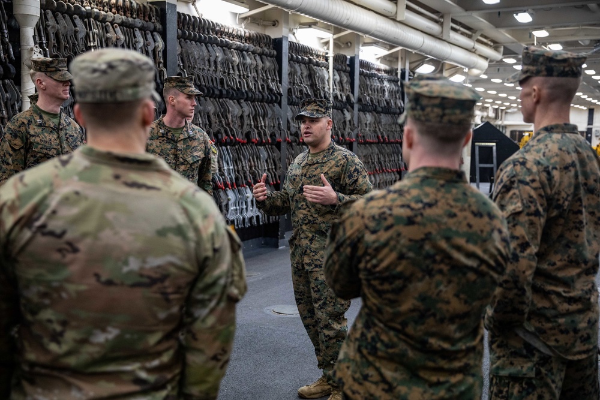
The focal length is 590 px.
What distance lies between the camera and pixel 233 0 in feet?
26.0

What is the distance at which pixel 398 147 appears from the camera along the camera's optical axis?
13.0 metres

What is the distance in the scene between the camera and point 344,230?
1.89m

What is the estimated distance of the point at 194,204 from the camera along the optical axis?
5.16 ft

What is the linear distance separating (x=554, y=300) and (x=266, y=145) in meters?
6.51

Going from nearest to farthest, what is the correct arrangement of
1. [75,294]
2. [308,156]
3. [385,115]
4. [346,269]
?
[75,294] < [346,269] < [308,156] < [385,115]

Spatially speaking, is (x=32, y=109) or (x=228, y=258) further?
(x=32, y=109)

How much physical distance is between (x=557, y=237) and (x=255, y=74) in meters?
6.37

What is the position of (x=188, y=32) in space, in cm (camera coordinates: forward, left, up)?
(706, 134, 201)

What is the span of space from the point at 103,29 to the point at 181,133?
202cm

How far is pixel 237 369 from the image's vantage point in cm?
418

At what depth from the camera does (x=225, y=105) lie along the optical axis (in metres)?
7.70

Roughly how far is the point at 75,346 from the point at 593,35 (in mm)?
12520

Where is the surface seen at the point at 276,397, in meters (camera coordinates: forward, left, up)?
(3.77, 0.15, -1.26)

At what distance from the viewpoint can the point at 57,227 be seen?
146 cm

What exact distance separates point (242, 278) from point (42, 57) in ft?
12.6

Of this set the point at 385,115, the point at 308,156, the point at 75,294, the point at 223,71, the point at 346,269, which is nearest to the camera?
the point at 75,294

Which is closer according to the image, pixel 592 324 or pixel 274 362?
pixel 592 324

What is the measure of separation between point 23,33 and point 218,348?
14.3 feet

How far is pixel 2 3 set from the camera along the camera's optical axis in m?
5.00

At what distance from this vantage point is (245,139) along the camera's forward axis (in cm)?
802

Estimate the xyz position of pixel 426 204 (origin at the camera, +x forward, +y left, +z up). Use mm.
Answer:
(1794, -386, -13)

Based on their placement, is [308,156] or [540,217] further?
[308,156]
